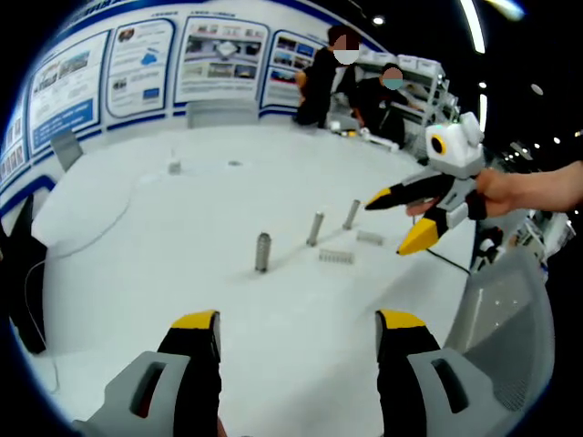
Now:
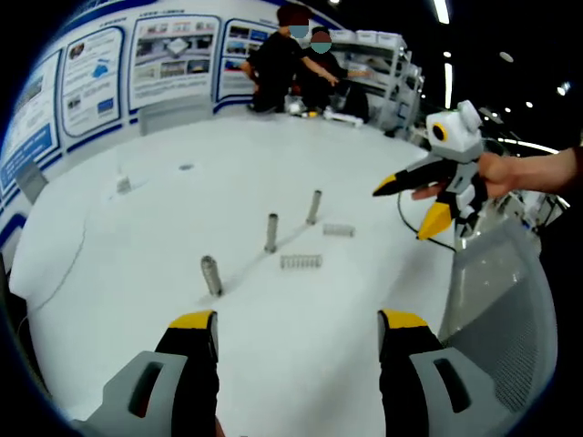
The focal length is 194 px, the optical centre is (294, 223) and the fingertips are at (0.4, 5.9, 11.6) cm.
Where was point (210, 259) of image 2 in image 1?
[268, 236]
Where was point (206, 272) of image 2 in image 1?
[261, 246]
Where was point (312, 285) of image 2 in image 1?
[344, 279]
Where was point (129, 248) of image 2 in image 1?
[177, 222]
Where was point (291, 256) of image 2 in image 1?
[329, 251]
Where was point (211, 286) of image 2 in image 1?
[259, 262]
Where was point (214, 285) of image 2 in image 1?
[262, 261]
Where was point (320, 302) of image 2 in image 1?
[349, 292]
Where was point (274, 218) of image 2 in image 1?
[319, 217]
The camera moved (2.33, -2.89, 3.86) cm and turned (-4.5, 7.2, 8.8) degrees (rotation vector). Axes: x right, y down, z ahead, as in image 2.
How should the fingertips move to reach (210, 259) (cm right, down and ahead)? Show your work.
Same point in image 1: (268, 236)
Lens distortion: too large to triangulate
Depth ≈ 16.3 cm
Right of the camera ≈ -7.7 cm
Down from the camera ≈ 3.4 cm
Offset = (right, down, depth) - fingertips = (-7.7, 3.4, 16.3) - (0.4, 5.9, 11.6) = (-8.1, -2.5, 4.7) cm
Would the fingertips close on that exact spot? no
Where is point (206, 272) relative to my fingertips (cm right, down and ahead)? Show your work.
Same point in image 1: (261, 246)
Lens distortion: too large to triangulate
Depth ≈ 16.4 cm
Right of the camera ≈ -8.3 cm
Down from the camera ≈ 4.7 cm
Offset = (right, down, depth) - fingertips = (-8.3, 4.7, 16.4) - (0.4, 5.9, 11.6) = (-8.7, -1.2, 4.8) cm
Would the fingertips close on that exact spot? no
